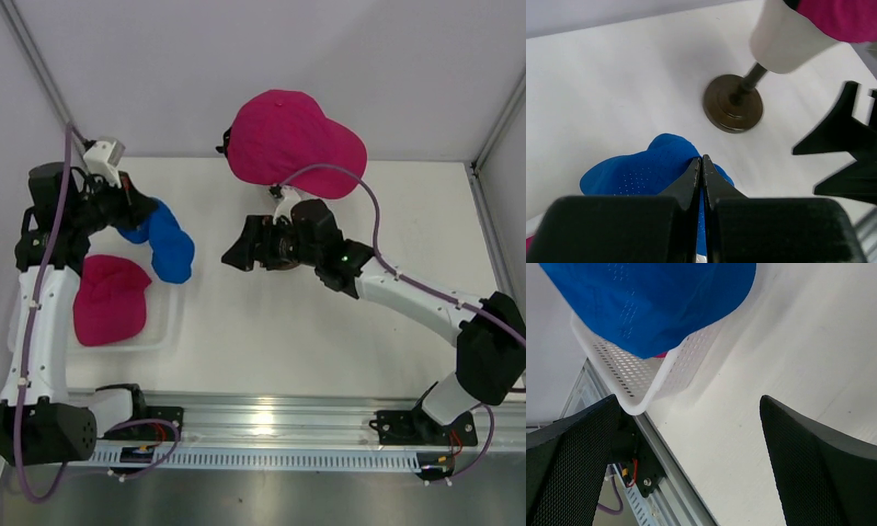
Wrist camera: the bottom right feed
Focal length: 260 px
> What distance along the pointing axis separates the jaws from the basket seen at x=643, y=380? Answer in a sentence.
The approach-axis offset between the TCP and the basket seen at x=643, y=380 is 18.7 centimetres.
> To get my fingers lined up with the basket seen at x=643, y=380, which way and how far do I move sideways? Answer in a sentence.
Relative to the jaws, the side-to-side position of the basket seen at x=643, y=380 is 8.3 centimetres to the left.
